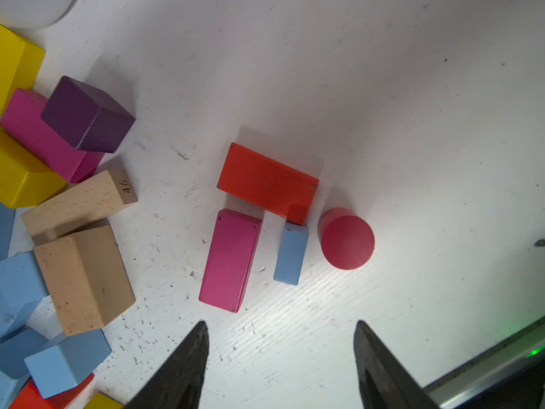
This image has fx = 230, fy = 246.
direction to move the red bar seen at column 267, row 182 to reach the purple cube seen at column 88, row 115, left or right: left
If the robot picked up the red cylinder seen at column 346, row 241, it would carry it to the purple cube seen at column 88, row 115 by moving it to the left in the frame.
For the purple cube seen at column 88, row 115 versus the small blue bar seen at column 291, row 253 in the camera frame, the vertical direction is up.
